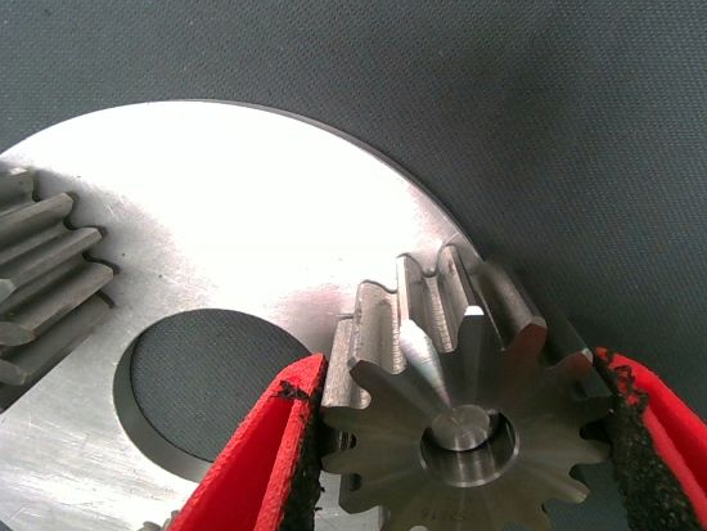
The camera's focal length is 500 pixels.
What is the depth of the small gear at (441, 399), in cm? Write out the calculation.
Real span ≈ 4.5 cm
Opposite edges: (324, 399), (607, 399)
Apparent span = 607 − 324 = 283 px
Distance = focal length × real span ÷ apparent span = 500 × 4.5 ÷ 283 = 8.0 cm
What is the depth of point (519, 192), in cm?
10.8
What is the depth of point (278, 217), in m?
0.10
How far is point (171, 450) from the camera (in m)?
0.12
